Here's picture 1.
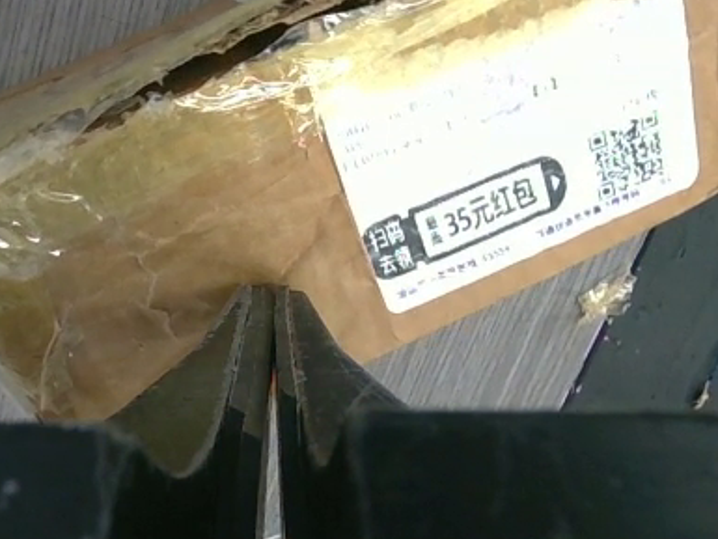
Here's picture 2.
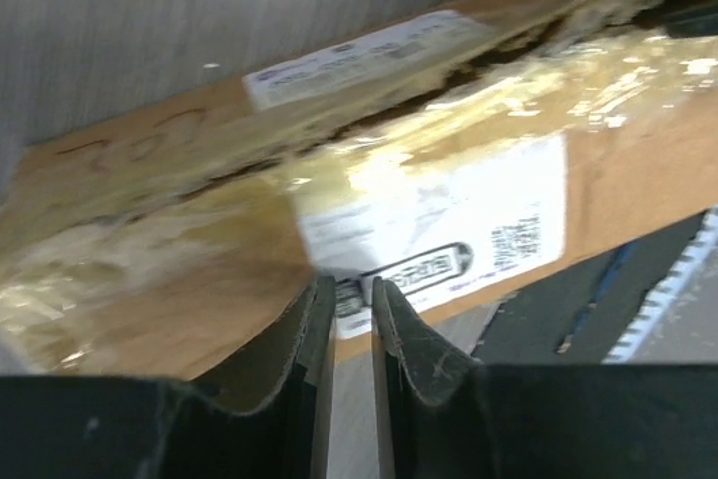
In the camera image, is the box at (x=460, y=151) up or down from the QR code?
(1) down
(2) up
2
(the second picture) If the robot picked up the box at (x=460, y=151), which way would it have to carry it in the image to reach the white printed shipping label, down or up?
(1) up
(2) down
2
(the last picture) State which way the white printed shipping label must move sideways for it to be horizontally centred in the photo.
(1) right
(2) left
2
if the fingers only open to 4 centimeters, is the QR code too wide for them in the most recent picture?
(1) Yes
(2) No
2
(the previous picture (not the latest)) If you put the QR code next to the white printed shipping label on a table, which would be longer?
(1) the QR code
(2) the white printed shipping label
2
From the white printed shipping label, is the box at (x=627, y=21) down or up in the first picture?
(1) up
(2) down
1
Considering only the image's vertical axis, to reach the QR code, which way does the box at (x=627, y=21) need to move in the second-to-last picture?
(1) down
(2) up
1
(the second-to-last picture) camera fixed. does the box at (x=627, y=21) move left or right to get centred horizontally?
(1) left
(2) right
1
